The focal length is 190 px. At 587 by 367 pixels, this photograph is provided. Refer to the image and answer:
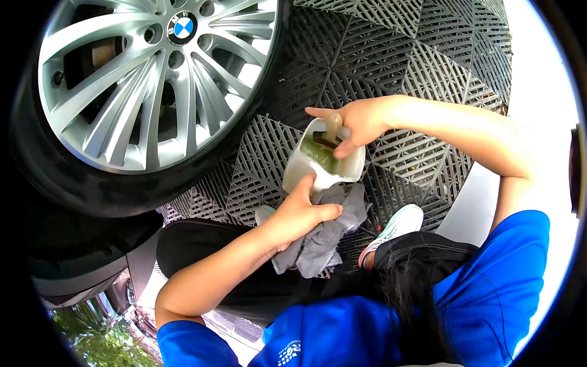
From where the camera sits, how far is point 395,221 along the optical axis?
1.519 feet

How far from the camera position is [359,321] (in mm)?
167

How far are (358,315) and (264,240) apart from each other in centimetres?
15.7

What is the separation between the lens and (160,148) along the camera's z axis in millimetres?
277

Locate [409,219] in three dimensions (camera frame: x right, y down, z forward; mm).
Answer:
(308, 131, 445)

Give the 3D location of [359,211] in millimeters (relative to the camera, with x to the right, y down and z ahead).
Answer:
(98, 62, 283)

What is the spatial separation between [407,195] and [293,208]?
0.40 meters

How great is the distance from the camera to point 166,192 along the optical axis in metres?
0.29

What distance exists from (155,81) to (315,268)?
38.4cm

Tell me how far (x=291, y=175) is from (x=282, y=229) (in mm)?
166

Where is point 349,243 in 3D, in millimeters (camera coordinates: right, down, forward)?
(158, 222, 542)

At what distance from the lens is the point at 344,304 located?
0.695 feet

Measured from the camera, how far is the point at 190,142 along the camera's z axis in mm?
324

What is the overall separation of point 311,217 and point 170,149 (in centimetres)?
28.5

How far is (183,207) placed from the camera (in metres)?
0.77

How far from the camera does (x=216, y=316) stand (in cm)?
101.1

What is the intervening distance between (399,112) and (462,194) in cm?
42.9

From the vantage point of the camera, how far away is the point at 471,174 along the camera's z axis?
14.73 inches
